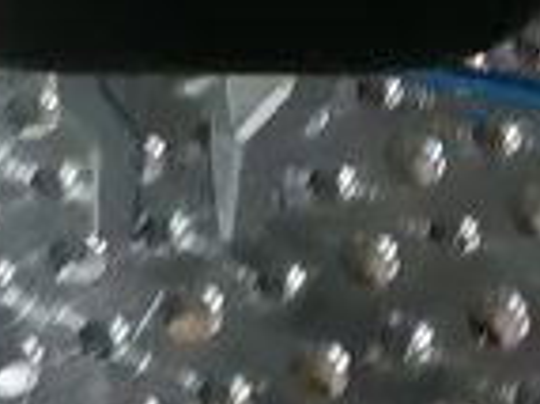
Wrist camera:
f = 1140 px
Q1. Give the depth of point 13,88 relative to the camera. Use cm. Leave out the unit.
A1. 19.3

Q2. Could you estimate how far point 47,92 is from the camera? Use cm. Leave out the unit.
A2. 19.3

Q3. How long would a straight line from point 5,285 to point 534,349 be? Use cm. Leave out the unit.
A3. 8.0

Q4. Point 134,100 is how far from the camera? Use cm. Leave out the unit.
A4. 19.3

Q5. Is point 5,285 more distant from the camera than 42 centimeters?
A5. No

